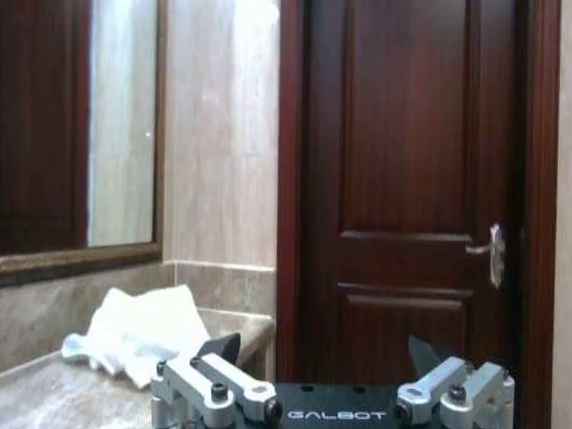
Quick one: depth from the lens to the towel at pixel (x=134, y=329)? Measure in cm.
72.1 cm

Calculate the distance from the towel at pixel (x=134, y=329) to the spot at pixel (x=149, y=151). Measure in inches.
21.9 in

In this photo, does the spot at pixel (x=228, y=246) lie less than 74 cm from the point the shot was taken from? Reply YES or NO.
NO

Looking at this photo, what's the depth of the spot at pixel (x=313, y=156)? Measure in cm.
124.4 cm

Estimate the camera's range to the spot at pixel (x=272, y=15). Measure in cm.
121.4 cm

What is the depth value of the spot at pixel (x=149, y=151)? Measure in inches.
45.5 in

